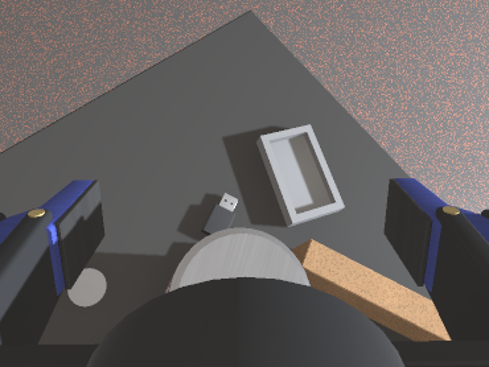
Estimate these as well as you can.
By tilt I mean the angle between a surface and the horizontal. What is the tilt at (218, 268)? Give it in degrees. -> 0°
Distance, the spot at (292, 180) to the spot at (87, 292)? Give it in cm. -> 17.7 cm
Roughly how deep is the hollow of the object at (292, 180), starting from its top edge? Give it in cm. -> 0.8 cm
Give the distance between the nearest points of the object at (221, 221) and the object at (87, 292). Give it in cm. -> 7.5 cm
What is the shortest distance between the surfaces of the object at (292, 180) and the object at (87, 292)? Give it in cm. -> 14.3 cm
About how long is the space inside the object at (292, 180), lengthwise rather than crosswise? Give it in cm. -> 6.6 cm
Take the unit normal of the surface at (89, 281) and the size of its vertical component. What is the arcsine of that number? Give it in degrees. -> 90°
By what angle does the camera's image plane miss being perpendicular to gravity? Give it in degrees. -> 22°
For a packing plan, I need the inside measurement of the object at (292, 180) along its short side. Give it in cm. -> 3.6 cm
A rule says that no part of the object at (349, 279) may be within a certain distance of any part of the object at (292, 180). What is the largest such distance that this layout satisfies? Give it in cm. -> 1.8 cm
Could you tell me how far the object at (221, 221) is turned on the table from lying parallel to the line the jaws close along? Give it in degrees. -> 65°
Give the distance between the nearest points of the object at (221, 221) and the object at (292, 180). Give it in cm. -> 3.4 cm
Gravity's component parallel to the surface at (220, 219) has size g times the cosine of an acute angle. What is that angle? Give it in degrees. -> 90°
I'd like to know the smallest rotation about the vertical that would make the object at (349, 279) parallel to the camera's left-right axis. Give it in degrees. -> 25°
